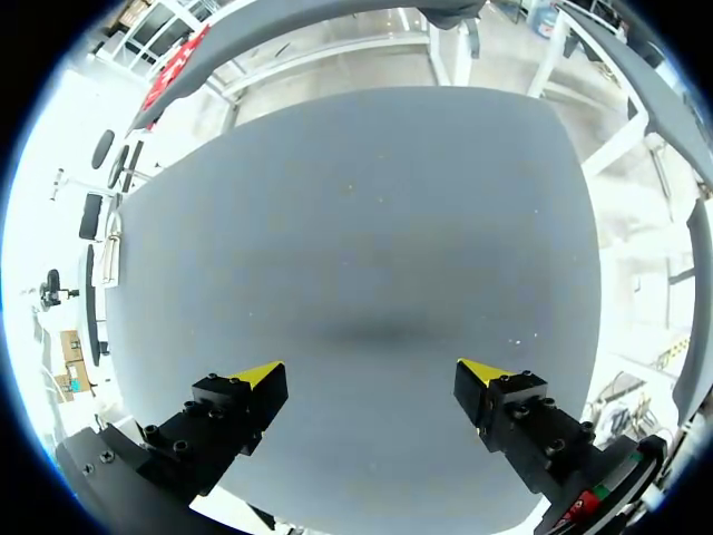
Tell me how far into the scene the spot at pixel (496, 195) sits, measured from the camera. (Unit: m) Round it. 0.20 m
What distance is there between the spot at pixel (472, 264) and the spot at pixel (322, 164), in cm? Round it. 19 cm
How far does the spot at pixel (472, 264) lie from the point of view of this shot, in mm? 202 mm
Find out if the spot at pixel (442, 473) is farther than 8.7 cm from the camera yes
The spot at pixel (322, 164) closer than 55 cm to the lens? yes
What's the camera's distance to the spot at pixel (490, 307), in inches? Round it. 8 in
